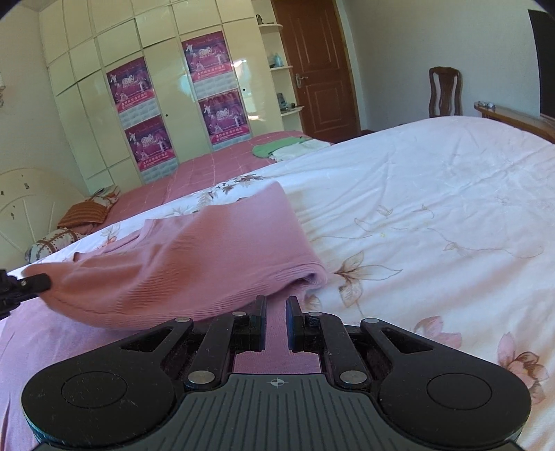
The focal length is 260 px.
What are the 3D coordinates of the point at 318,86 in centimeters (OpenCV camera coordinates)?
(47.3, -179.6, 261.5)

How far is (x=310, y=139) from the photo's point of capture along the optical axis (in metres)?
1.386

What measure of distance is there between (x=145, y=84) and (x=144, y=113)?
27.6 centimetres

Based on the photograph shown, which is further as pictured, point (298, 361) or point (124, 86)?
point (124, 86)

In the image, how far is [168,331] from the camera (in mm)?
80

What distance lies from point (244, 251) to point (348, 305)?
94mm

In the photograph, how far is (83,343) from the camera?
20.1 centimetres

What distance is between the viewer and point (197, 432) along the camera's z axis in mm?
40

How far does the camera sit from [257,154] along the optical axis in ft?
4.575

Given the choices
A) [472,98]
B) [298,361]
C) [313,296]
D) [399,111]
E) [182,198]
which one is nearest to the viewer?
[298,361]

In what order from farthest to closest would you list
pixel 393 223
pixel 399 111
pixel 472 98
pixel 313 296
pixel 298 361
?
pixel 399 111, pixel 472 98, pixel 393 223, pixel 313 296, pixel 298 361

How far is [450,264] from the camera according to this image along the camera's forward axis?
18.5 centimetres

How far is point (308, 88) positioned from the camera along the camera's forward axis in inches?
102.31

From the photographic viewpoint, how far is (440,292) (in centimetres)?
16.7

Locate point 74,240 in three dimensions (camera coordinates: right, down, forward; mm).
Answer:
(-1135, -3, 1130)

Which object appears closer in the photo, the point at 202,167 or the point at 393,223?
the point at 393,223

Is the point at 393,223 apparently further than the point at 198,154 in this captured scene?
No

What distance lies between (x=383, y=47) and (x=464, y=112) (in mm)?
1170

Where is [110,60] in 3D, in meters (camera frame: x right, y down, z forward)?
(-1.474, -1.599, 1.506)

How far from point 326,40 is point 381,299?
325.8cm

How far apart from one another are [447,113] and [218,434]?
8.190 ft

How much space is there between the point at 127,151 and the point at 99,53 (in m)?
1.039

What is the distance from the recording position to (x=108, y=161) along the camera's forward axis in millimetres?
1970
